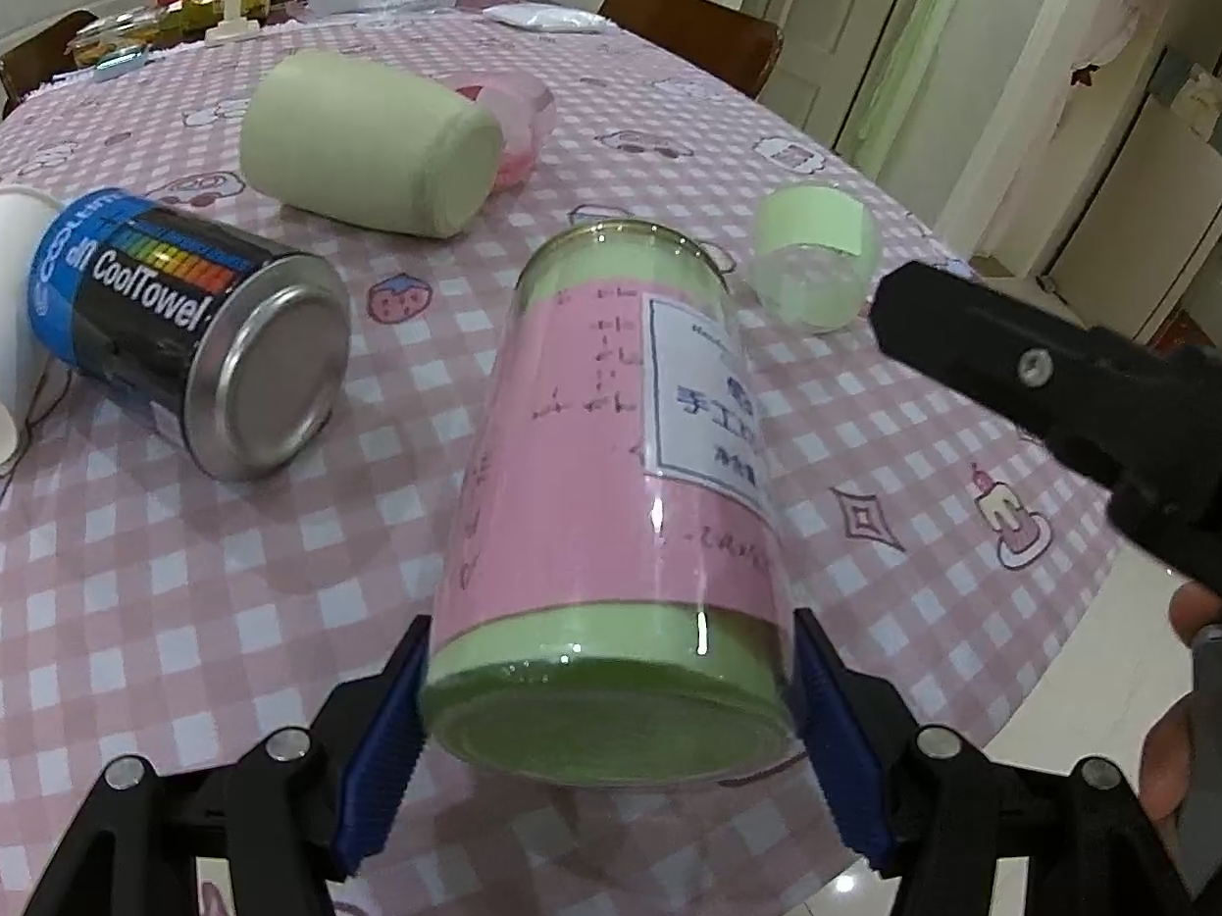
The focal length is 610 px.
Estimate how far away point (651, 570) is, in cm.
8.4
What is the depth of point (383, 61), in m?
0.434
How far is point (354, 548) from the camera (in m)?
0.152
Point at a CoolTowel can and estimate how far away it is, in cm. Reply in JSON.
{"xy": [193, 342], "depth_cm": 11.0}
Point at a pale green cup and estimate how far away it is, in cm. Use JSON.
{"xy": [370, 156], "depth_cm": 20.0}
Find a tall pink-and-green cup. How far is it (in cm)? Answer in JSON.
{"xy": [615, 499], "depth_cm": 9.1}
